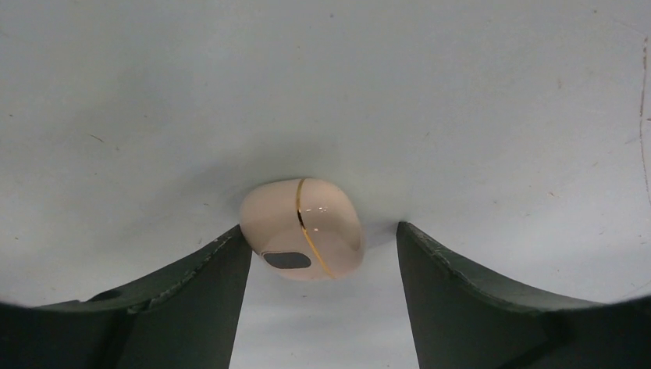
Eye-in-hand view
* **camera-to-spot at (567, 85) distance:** 9 centimetres
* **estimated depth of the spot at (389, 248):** 16 centimetres
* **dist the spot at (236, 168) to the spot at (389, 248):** 8 centimetres
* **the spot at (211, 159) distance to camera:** 13 centimetres
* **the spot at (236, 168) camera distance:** 13 centimetres
